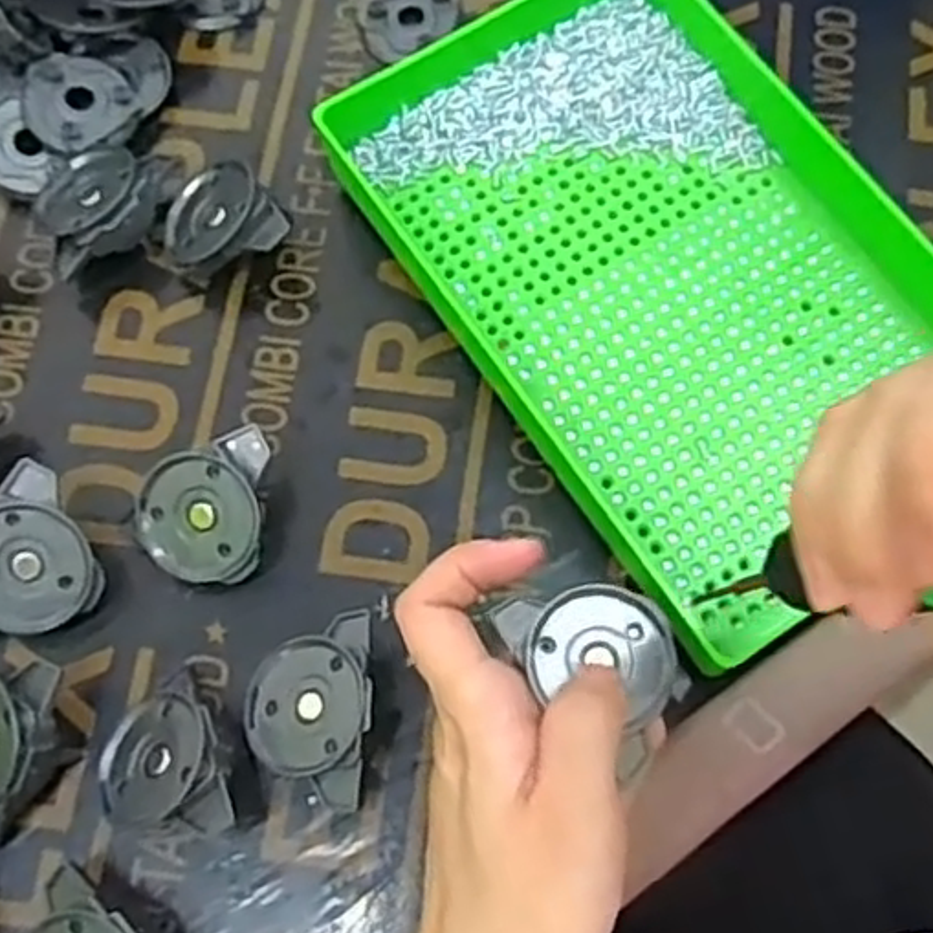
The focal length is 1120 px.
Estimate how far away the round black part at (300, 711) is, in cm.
35.9
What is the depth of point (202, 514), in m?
0.372
